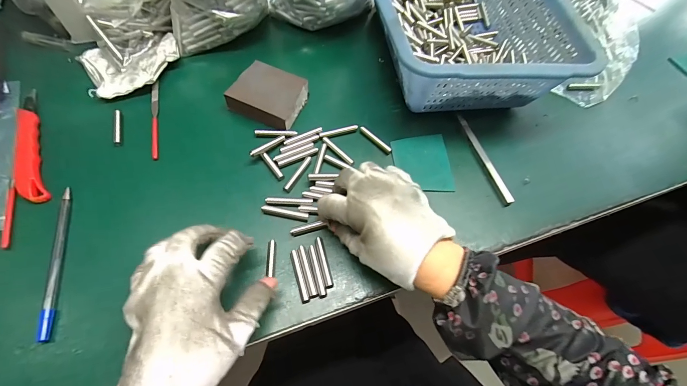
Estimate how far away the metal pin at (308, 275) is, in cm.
28.8
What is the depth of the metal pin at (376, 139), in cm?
37.2
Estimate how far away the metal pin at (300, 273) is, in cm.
28.6
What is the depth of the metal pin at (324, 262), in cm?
29.5
